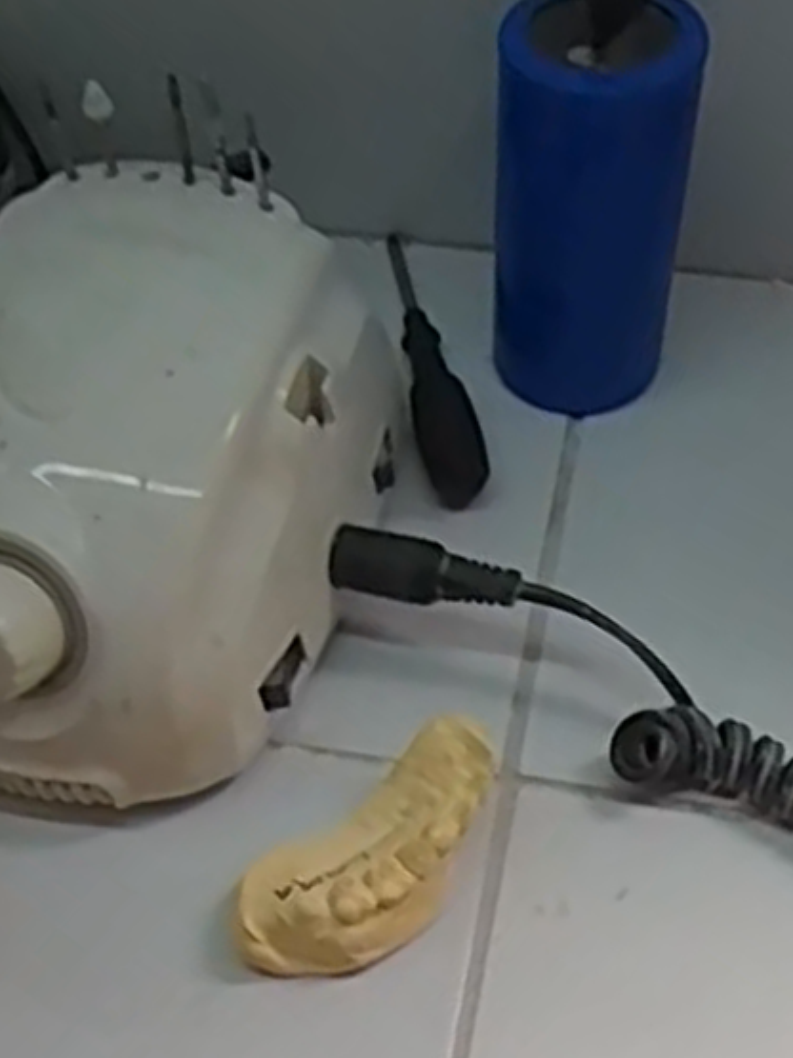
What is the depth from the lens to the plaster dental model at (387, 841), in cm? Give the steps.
Opposite edges: (243, 961), (494, 758)
Actual size across the view ≈ 7.2 cm
Apparent size = √((494 - 243)² + (961 - 758)²) = 323 px
Focal length ≈ 1370 px
Distance from the camera = focal length × actual size / apparent size = 1370 × 7.2 / 323 = 30.5 cm
